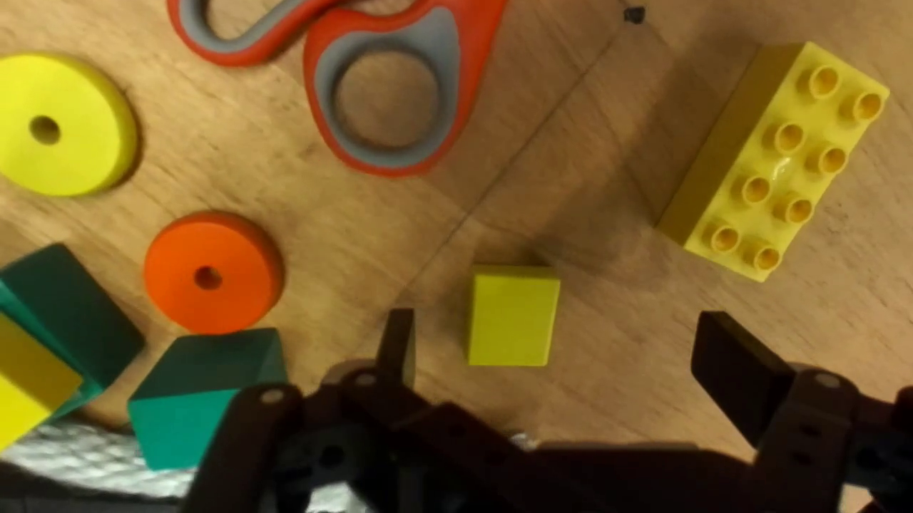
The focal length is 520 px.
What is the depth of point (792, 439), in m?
0.089
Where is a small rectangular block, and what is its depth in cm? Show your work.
Pixel: (511, 318)
Opposite edges: (512, 366), (515, 266)
Span in the image = sqrt((515 - 512)^2 + (366 - 266)^2) = 100 px
Real span: about 3.4 cm
Distance from the camera = focal length * real span / span in the image = 520 * 3.4 / 100 = 17.7 cm
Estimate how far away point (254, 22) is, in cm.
14.1
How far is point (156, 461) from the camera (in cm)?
14.5
